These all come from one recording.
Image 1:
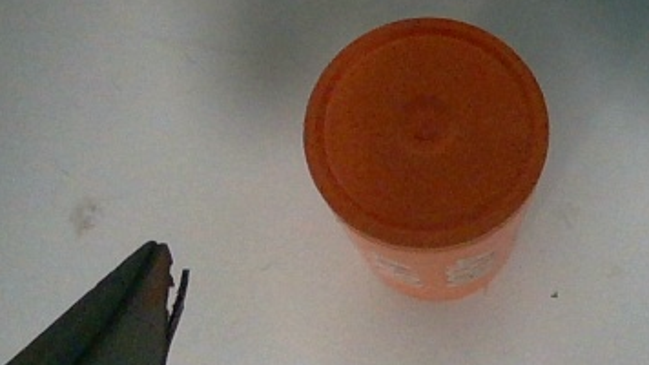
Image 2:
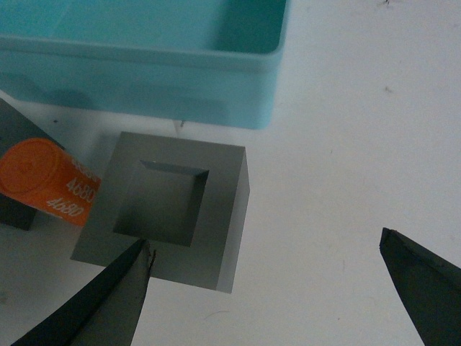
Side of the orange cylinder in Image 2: left.
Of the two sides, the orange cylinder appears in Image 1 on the right.
